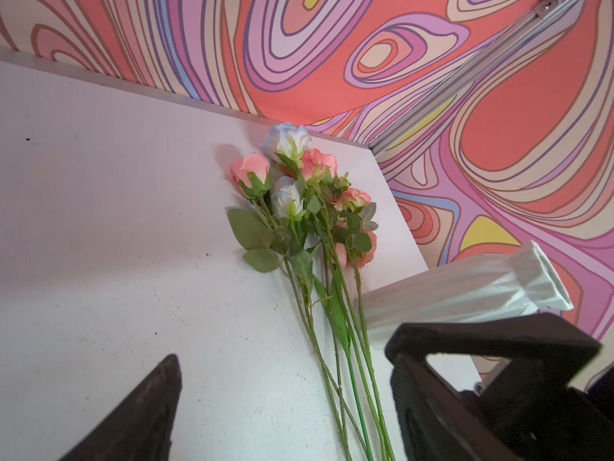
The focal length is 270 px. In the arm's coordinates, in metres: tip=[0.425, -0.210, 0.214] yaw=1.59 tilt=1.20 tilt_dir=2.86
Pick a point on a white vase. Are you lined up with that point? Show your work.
White vase: at (480, 288)
Going straight down, the gripper lands at: (144, 401)
Offset right in the image ~ 0.273 m
Offset up in the image ~ 0.099 m
Image right, in the arm's axes = (cos(yaw), sin(yaw)) = (cos(1.59), sin(1.59)) = (-0.019, 1.000)
Image up, in the arm's axes = (-sin(yaw), cos(yaw)) = (-1.000, -0.019)
Move = offset right * image right + offset up * image up = 0.273 * (-0.019, 1.000) + 0.099 * (-1.000, -0.019) = (-0.104, 0.271) m
New position = tip + move = (0.425, -0.210) + (-0.104, 0.271) = (0.321, 0.061) m
Length of the move = sqrt((-0.104)**2 + 0.271**2) = 0.290 m
Lined up (within 0.02 m)? 0.290 >= 0.02, so no
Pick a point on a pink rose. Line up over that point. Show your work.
Pink rose: at (317, 161)
Going straight down, the gripper lands at: (144, 401)
Offset right in the image ~ 0.170 m
Offset up in the image ~ 0.332 m
Image right, in the arm's axes = (cos(yaw), sin(yaw)) = (cos(1.59), sin(1.59)) = (-0.019, 1.000)
Image up, in the arm's axes = (-sin(yaw), cos(yaw)) = (-1.000, -0.019)
Move = offset right * image right + offset up * image up = 0.170 * (-0.019, 1.000) + 0.332 * (-1.000, -0.019) = (-0.335, 0.164) m
New position = tip + move = (0.425, -0.210) + (-0.335, 0.164) = (0.090, -0.046) m
Length of the move = sqrt((-0.335)**2 + 0.164**2) = 0.373 m
Lined up before moving (within 0.02 m)? 0.373 >= 0.02, so no
